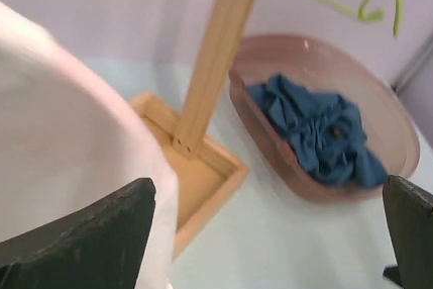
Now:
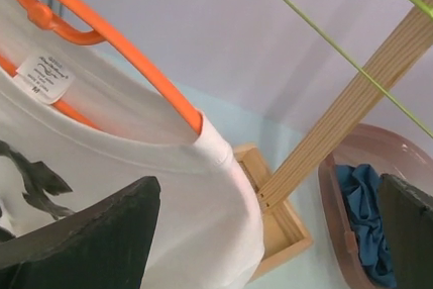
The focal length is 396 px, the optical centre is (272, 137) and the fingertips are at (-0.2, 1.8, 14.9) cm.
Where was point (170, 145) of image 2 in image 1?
out of view
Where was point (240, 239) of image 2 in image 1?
[132, 171]
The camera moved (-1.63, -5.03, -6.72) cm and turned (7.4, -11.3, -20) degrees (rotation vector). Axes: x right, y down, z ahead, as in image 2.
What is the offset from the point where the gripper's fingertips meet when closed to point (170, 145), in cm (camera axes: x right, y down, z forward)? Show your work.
Match in image 1: out of view, so can't triangulate
Depth by eye ≈ 24.0 cm
Right of the camera = (x − centre x) × depth ÷ focal length = (170 − 272) × 24.0 ÷ 396 = -6.2 cm
Down from the camera = (y − centre y) × depth ÷ focal length = (145 − 137) × 24.0 ÷ 396 = 0.5 cm
From the fingertips = (right, down, depth) − fingertips = (-6.2, 0.5, 24.0) − (-0.2, 1.8, 14.9) = (-6.0, -1.3, 9.1) cm
Would closing now pinch that exact spot? no
